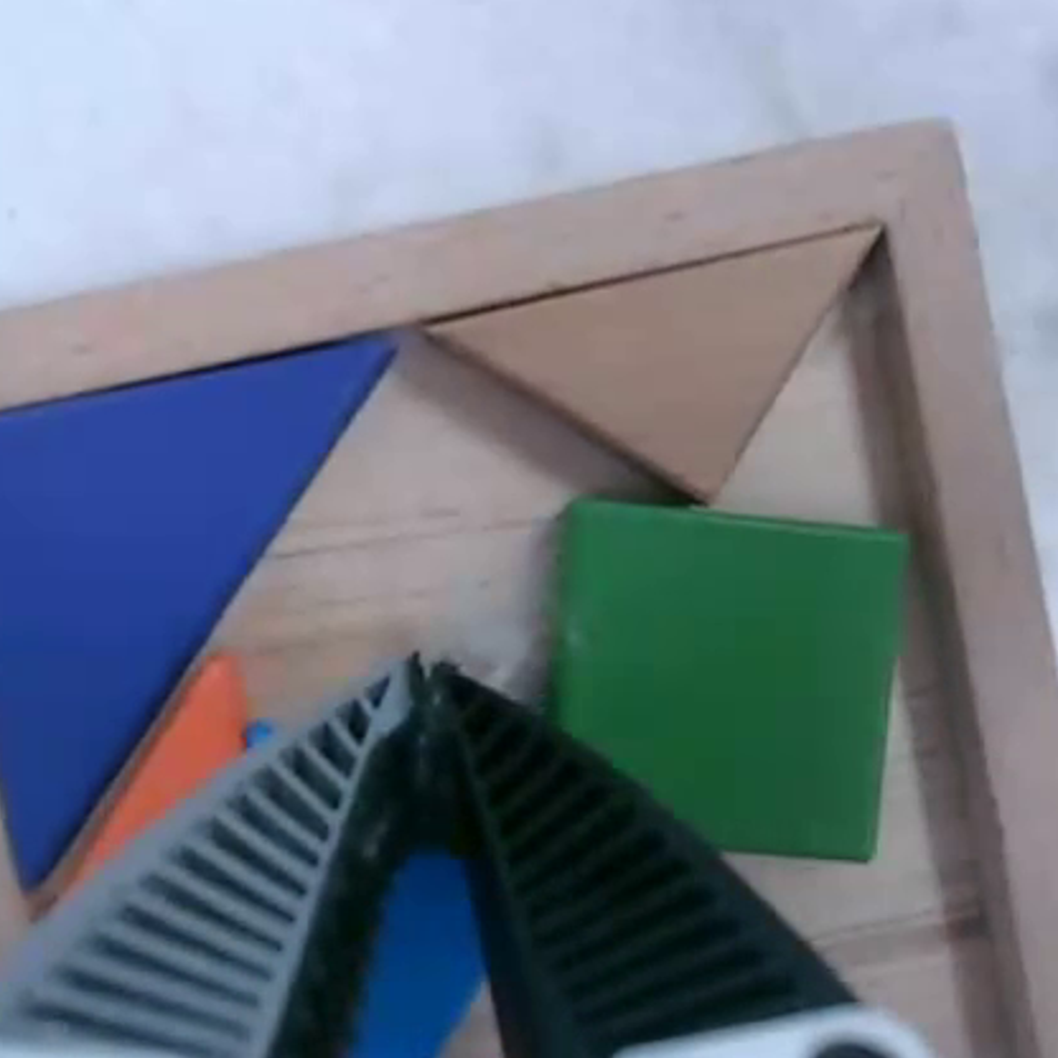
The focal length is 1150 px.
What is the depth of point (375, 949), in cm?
11.0
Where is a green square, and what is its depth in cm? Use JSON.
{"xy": [733, 670], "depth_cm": 10.9}
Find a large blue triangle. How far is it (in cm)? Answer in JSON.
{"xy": [108, 542], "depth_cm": 10.5}
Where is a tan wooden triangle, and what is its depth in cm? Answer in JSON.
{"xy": [654, 367], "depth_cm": 10.6}
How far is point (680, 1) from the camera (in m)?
0.114
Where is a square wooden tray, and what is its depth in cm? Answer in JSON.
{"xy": [962, 469], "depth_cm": 11.0}
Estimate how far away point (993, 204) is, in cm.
11.6
